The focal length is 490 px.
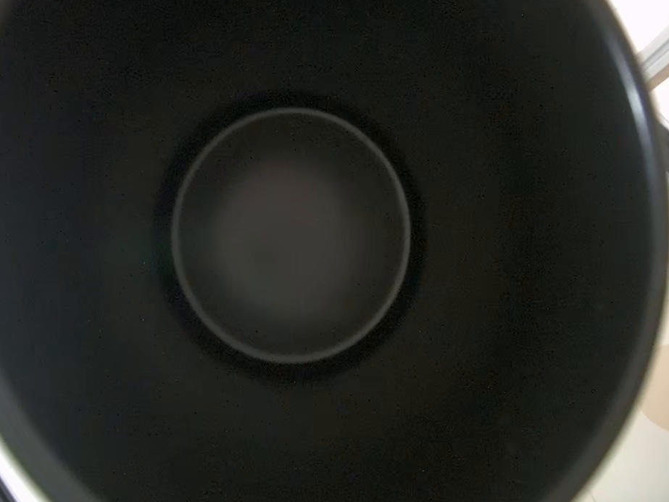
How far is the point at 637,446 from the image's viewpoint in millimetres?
676

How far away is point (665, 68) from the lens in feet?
1.783

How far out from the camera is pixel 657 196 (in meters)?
0.058

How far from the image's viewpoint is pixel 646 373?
57mm

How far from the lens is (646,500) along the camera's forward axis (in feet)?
2.204

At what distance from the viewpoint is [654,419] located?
2.212 feet
